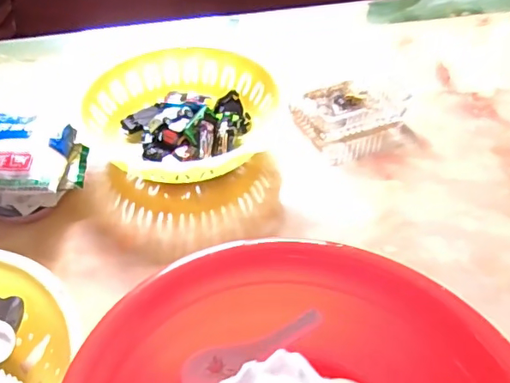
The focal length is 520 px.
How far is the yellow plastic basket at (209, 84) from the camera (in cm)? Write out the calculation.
Edge pixels: (81, 107), (278, 107)
Real size ~ 24.3 cm
Size in the image = 278 - 81 = 197 px
Depth = focal length * real size / size in the image = 520 * 24.3 / 197 = 64.1 cm
